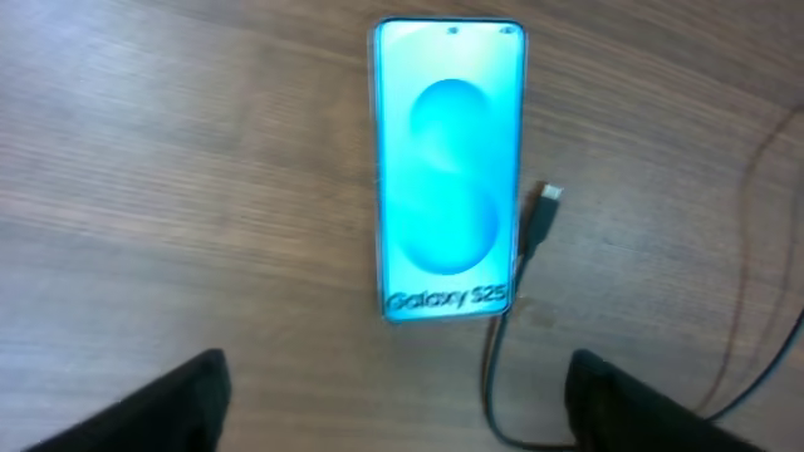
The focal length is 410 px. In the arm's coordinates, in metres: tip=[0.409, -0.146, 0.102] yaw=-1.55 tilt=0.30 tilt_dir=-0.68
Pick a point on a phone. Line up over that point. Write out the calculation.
Phone: at (447, 60)
Where the gripper would land: (356, 244)
Error right in the image ≈ 0.041 m
Error up in the image ≈ 0.086 m
Image right, in the arm's axes = (cos(yaw), sin(yaw)) = (cos(-1.55), sin(-1.55)) = (0.021, -1.000)
Image up, in the arm's axes = (-sin(yaw), cos(yaw)) = (1.000, 0.021)
Move = error right × image right + error up × image up = 0.041 × (0.021, -1.000) + 0.086 × (1.000, 0.021) = (0.087, -0.039) m
Goal = tip + move = (0.409, -0.146) + (0.087, -0.039) = (0.496, -0.185) m
Length of the move = √(0.087² + (-0.039)²) = 0.095 m
Lined up before moving (within 0.02 m)? 0.095 ≥ 0.02, so no
